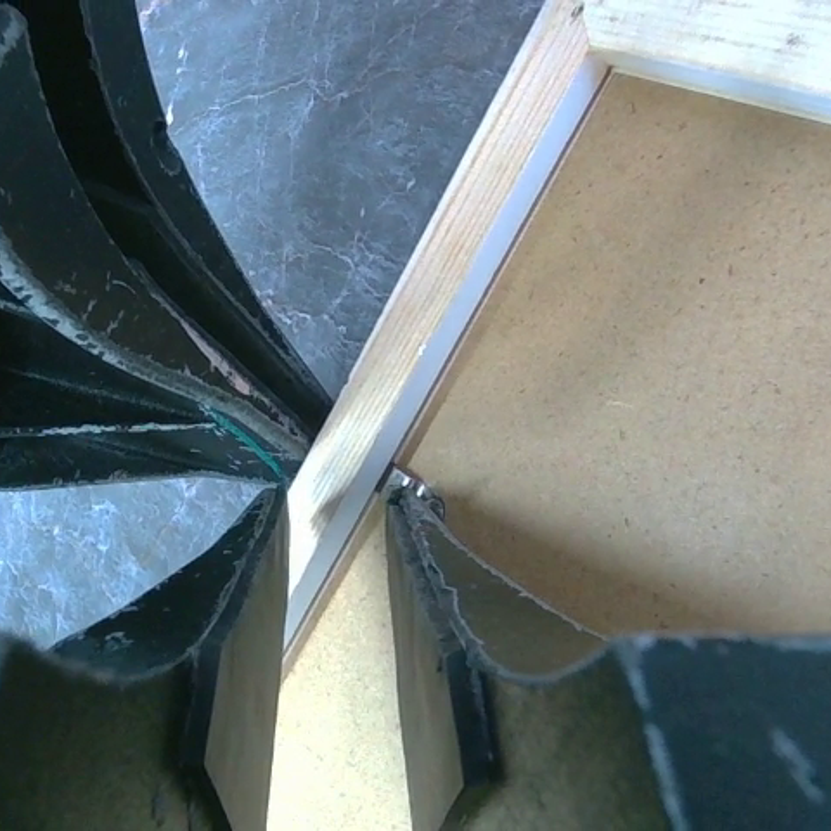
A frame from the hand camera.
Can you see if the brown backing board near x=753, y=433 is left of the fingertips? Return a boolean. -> False
